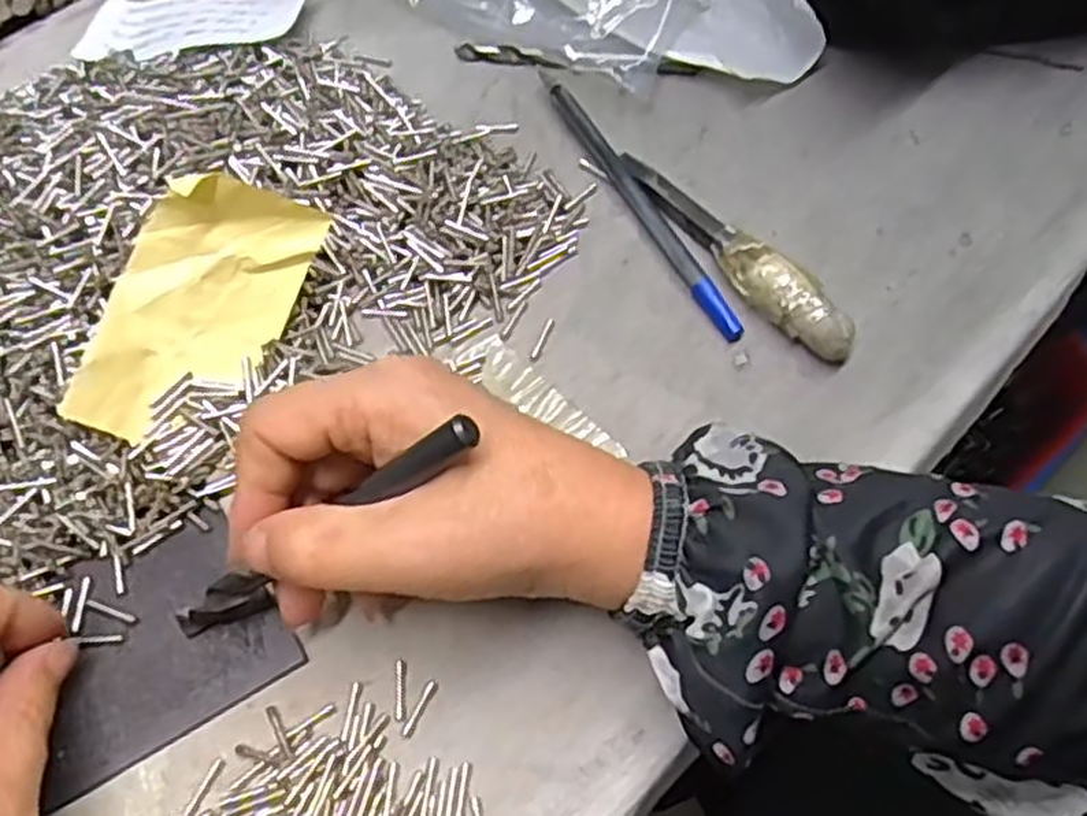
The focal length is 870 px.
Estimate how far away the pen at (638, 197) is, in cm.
33.4
